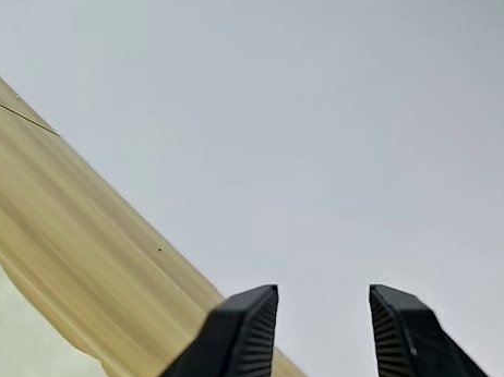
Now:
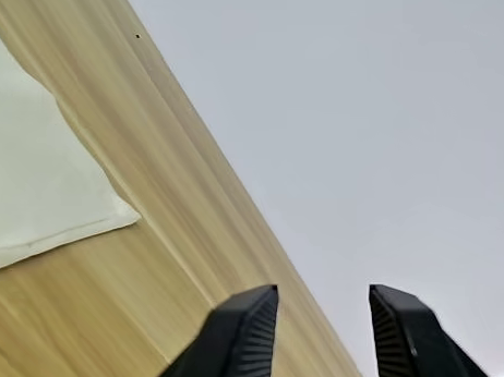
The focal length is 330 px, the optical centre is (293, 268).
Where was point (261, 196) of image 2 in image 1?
[290, 346]
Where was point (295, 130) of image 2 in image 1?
[304, 280]
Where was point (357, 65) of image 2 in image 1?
[342, 215]
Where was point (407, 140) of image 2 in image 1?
[408, 259]
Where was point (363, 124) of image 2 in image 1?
[364, 258]
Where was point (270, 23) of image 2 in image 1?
[261, 207]
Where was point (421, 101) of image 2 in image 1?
[409, 225]
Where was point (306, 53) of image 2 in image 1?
[296, 220]
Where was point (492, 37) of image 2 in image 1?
[450, 159]
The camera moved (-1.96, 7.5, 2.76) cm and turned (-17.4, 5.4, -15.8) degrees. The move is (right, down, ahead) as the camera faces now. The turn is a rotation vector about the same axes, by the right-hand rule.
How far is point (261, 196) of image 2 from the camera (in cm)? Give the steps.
Match in image 1: (290, 346)
Lens distortion: small
Corrected for the turn = (290, 346) rotated by (17.4, -5.4, 15.8) degrees = (252, 238)
Shift in y = 238 − 196 = 42 px
Pixels from centre = 238 − 268 = -30 px
Depth = (focal length × move down − pixels from centre × move ahead) / shift = (330 × 7.5 − (-30) × 2.76) / 42 = (2475 − (-82.8)) / 42 = 2557.8 / 42 = 60.9 cm
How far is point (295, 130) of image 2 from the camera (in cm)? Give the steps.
Match in image 1: (304, 280)
Lens distortion: small
Corrected for the turn = (304, 280) rotated by (17.4, -5.4, 15.8) degrees = (283, 177)
Shift in y = 177 − 130 = 47 px
Pixels from centre = 177 − 268 = -91 px
Depth = (focal length × move down − pixels from centre × move ahead) / shift = (330 × 7.5 − (-91) × 2.76) / 47 = (2475 − (-251.16)) / 47 = 2726.16 / 47 = 58.0 cm
